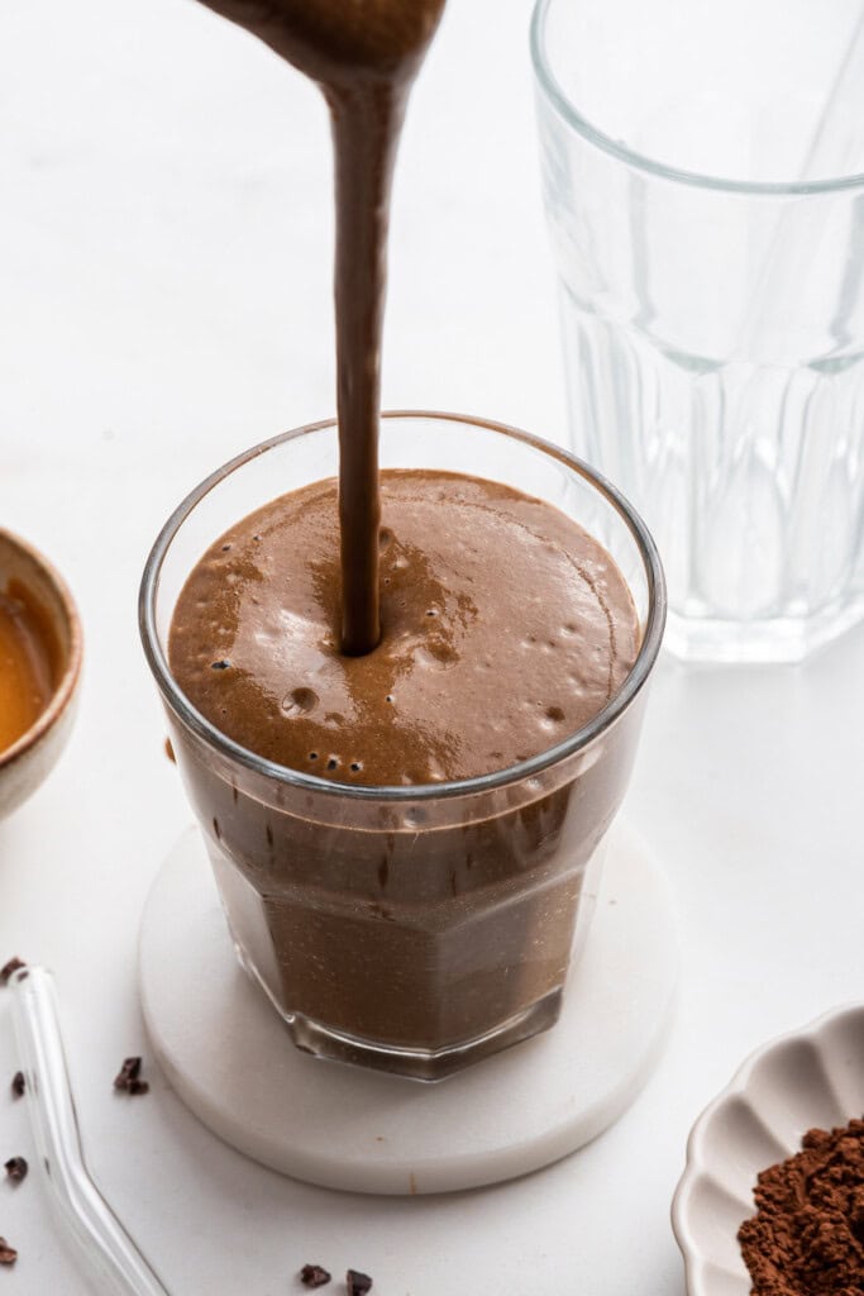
width (the drinking glass filled with smoothie located at (406, 735)) ... 85 mm
the white marble coaster located at (400, 1111) width across ... 98 mm
the clear glass located at (420, 859) width estimate ... 78 mm
range to the clear glass located at (420, 859) ... 478 mm
the white marble coaster located at (400, 1111) z-depth ... 526 mm
